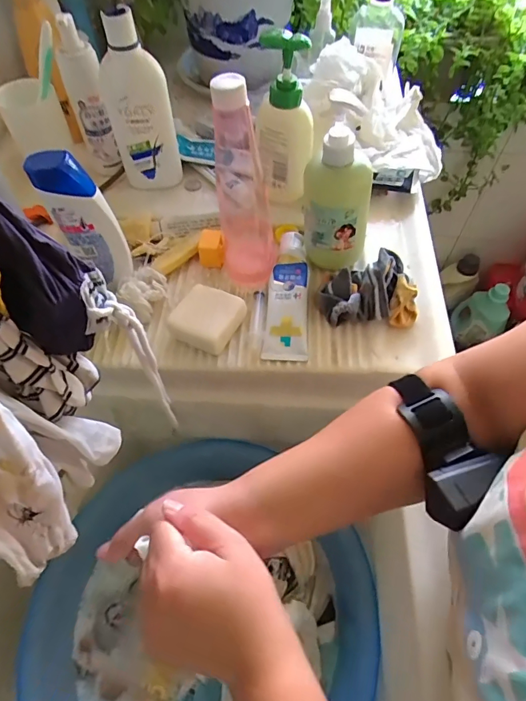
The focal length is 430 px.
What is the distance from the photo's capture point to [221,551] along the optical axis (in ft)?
0.85

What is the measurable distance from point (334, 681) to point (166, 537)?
1.162ft

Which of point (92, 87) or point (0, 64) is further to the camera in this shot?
point (0, 64)

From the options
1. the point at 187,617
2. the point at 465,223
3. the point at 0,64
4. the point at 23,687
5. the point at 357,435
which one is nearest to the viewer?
the point at 187,617

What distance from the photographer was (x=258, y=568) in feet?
0.86

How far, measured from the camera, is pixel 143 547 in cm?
29.3

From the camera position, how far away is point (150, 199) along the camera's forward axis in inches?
22.86

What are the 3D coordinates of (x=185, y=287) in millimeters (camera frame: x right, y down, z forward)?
(-93, -75, 511)

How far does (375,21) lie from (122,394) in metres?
0.64

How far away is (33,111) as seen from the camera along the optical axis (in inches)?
20.71

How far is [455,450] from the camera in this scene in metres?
0.29

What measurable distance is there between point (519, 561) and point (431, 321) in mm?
289

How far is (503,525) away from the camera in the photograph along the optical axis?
0.22 m

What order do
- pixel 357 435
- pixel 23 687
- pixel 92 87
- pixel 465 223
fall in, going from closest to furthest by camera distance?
1. pixel 357 435
2. pixel 23 687
3. pixel 92 87
4. pixel 465 223

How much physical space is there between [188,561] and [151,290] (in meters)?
0.31

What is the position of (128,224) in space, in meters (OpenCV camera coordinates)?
(-0.172, -0.162, 0.547)

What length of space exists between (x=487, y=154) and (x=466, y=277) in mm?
481

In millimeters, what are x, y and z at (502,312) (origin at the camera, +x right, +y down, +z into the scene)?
(811, -129, 1443)

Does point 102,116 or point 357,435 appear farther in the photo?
point 102,116

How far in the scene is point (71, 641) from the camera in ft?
1.60

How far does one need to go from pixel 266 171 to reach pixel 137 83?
0.17 metres

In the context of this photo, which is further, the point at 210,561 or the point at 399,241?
the point at 399,241

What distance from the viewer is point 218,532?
0.27 m
